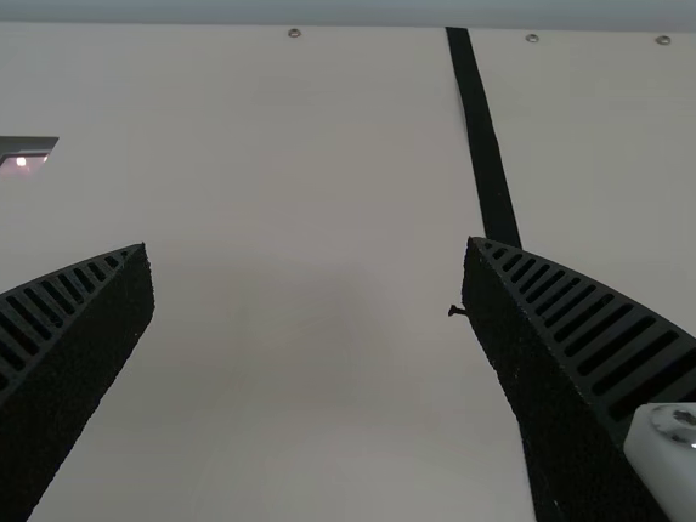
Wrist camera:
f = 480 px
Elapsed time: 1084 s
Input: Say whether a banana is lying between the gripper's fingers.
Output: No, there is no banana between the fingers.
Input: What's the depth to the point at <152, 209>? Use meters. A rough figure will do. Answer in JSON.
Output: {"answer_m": 0.36}
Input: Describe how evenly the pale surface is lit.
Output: Fairly evenly, with soft, dim light.
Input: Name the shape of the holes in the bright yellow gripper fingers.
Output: Slots, but the fingers are black.
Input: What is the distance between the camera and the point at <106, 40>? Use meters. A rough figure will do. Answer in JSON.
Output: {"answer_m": 0.51}
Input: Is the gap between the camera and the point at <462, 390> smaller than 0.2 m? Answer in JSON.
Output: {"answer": false}
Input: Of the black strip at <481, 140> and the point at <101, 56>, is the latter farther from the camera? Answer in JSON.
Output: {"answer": true}
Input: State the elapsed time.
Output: 1084 s
